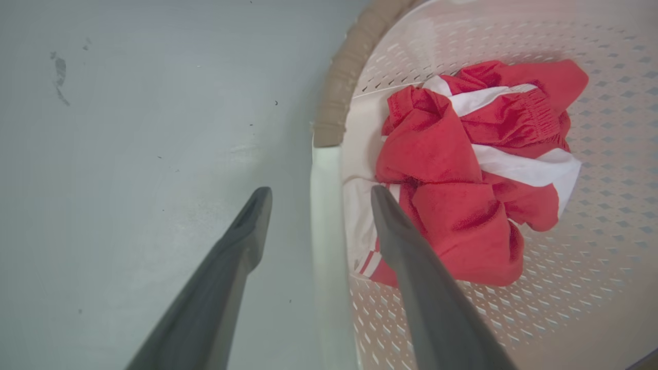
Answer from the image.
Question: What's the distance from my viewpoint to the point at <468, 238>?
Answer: 17.0 centimetres

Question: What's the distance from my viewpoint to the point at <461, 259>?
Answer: 17.2 centimetres

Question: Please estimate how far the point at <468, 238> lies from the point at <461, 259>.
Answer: 1.6 centimetres

